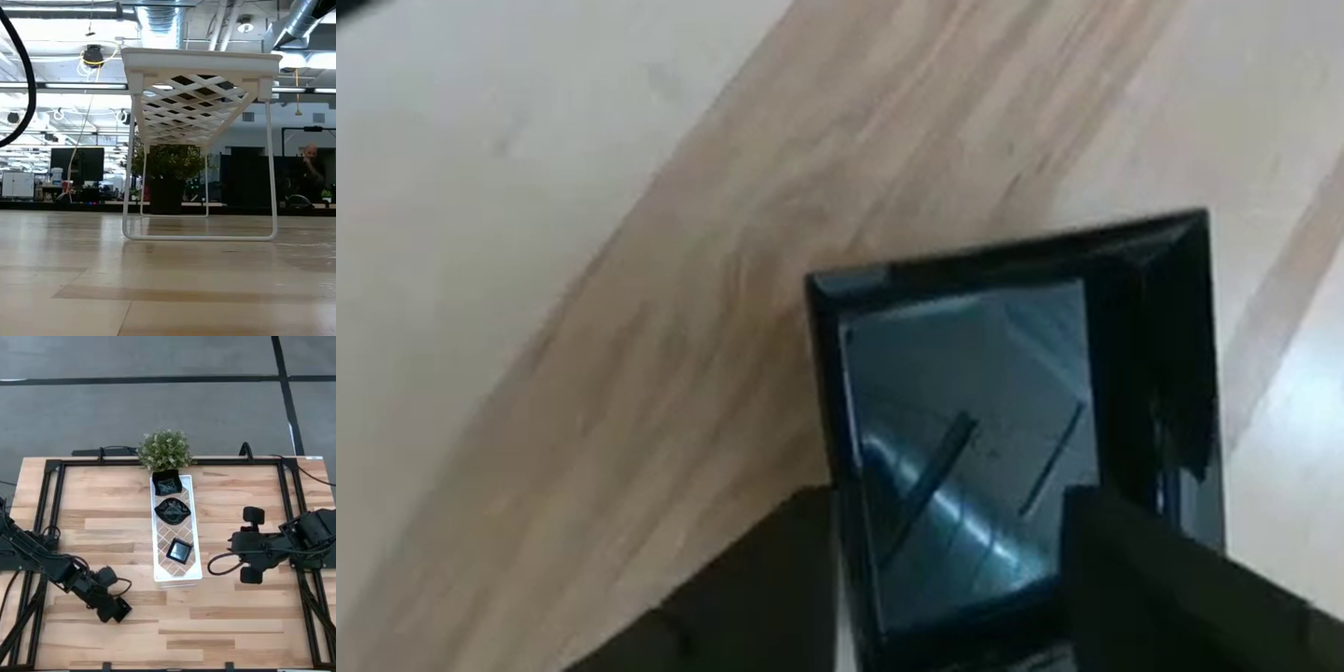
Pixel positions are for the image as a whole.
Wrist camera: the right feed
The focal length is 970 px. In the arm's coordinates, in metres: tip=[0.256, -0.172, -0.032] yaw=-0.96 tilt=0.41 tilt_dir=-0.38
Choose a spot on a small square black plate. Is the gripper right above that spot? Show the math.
Small square black plate: at (1018, 462)
Spot straight below the gripper: (906, 503)
Error right in the image ≈ 0.018 m
Error up in the image ≈ 0.003 m
Image right, in the arm's axes = (cos(yaw), sin(yaw)) = (cos(-0.96), sin(-0.96)) = (0.574, -0.819)
Image up, in the arm's axes = (-sin(yaw), cos(yaw)) = (0.819, 0.574)
Move = error right × image right + error up × image up = 0.018 × (0.574, -0.819) + 0.003 × (0.819, 0.574) = (0.013, -0.013) m
Goal = tip + move = (0.256, -0.172) + (0.013, -0.013) = (0.269, -0.185) m
Distance to move = √(0.013² + (-0.013)²) = 0.018 m
Lined up (within 0.02 m)? 0.018 < 0.02, so yes
